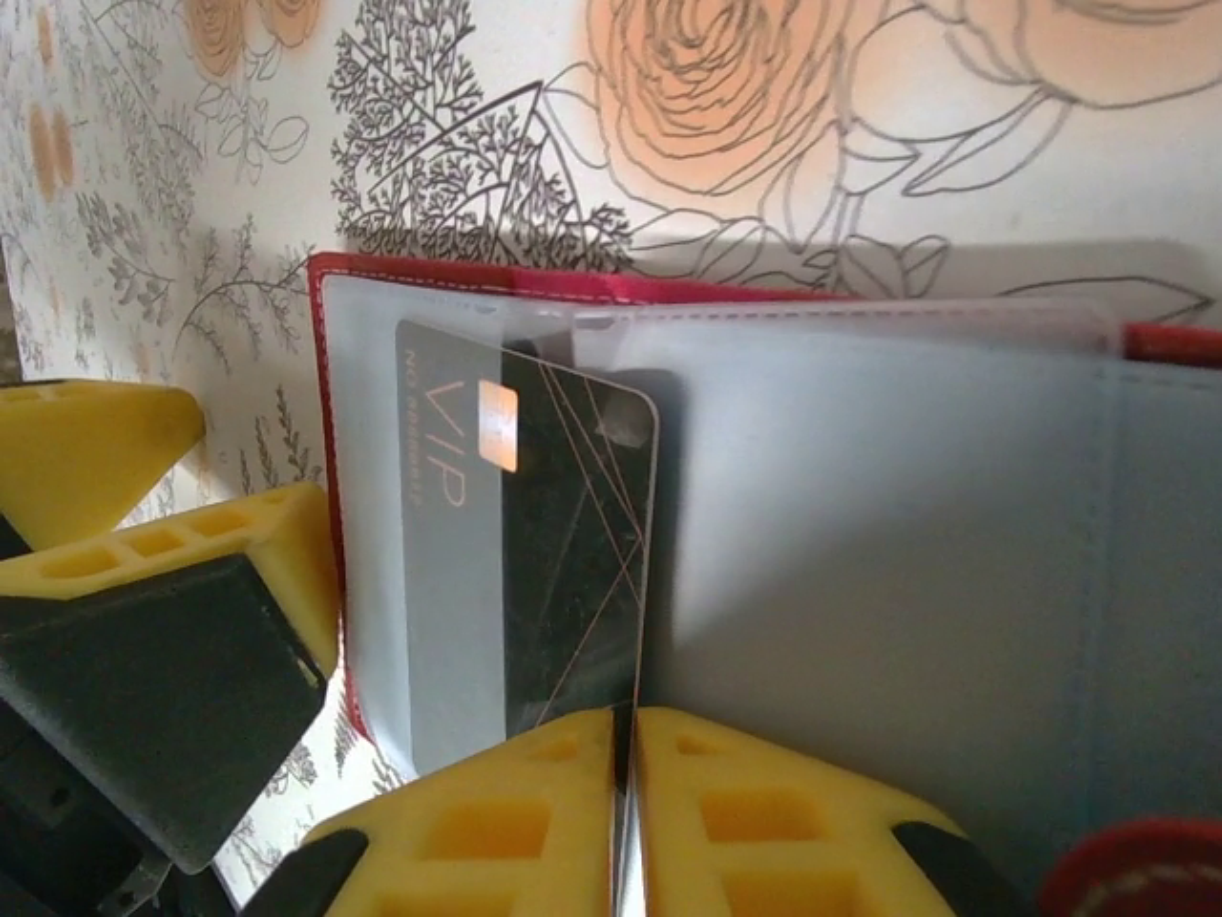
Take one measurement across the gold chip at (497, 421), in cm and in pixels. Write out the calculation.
Physical span: about 1.2 cm
Edges: (497, 383), (497, 467)
Apparent span = 467 - 383 = 84 px
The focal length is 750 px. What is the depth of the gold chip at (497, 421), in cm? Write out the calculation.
Depth = focal length * physical span / apparent span = 750 * 1.2 / 84 = 10.7 cm
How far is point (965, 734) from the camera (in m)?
0.067
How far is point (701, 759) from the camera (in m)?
0.075
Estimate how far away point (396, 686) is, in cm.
14.5
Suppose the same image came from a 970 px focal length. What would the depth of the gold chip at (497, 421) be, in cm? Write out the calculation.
Depth = focal length * physical span / apparent span = 970 * 1.2 / 84 = 13.9 cm
